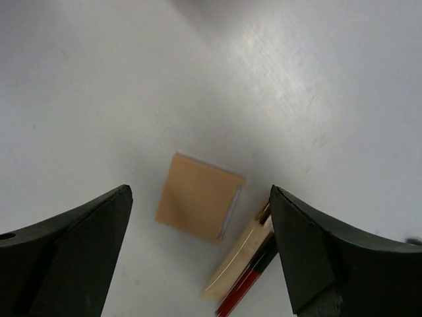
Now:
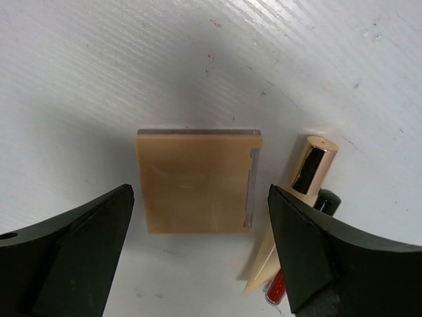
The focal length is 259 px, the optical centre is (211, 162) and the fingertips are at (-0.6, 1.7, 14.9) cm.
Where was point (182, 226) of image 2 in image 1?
[178, 222]
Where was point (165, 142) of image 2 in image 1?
[189, 164]
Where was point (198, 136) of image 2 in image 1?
[209, 167]
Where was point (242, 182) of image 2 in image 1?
[225, 204]
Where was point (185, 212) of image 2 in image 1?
[183, 213]
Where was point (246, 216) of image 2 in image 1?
[220, 231]
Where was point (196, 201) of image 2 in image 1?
[193, 208]
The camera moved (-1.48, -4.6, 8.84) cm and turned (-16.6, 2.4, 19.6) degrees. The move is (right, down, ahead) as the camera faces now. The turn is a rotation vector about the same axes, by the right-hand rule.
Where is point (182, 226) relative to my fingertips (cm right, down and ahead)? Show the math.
Match in image 1: (178, 222)
Lens distortion: small
Without the rotation = (178, 222) rotated by (16.6, -2.4, -19.6) degrees = (177, 157)
Shift in y = 157 - 226 = -69 px
Pixels from centre = 157 - 162 = -5 px
Depth = (focal length × move down - pixels from centre × move ahead) / shift = (259 × (-4.6) - (-5) × 8.84) / (-69) = (-1191.4 - (-44.2)) / (-69) = -1147.2 / (-69) = 16.6 cm
Right of the camera = (x - centre x) × depth / focal length = (182 - 211) × 16.6 / 259 = -1.9 cm
Down from the camera = (y - centre y) × depth / focal length = (226 - 162) × 16.6 / 259 = 4.1 cm
From the fingertips = (right, down, depth) - fingertips = (-1.9, 4.1, 16.6) - (-0.6, 1.7, 14.9) = (-1.3, 2.4, 1.7) cm
Between the fingers? no
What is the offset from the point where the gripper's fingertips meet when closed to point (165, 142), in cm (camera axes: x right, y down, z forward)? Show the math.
Match in image 1: (189, 164)
Lens distortion: small
Without the rotation = (189, 164) rotated by (16.6, -2.4, -19.6) degrees = (166, 98)
Shift in y = 98 - 142 = -44 px
Pixels from centre = 98 - 162 = -64 px
Depth = (focal length × move down - pixels from centre × move ahead) / shift = (259 × (-4.6) - (-64) × 8.84) / (-44) = (-1191.4 - (-565.76)) / (-44) = -625.64 / (-44) = 14.2 cm
Right of the camera = (x - centre x) × depth / focal length = (165 - 211) × 14.2 / 259 = -2.5 cm
Down from the camera = (y - centre y) × depth / focal length = (142 - 162) × 14.2 / 259 = -1.1 cm
From the fingertips = (right, down, depth) - fingertips = (-2.5, -1.1, 14.2) - (-0.6, 1.7, 14.9) = (-1.9, -2.8, -0.7) cm
Between the fingers? no
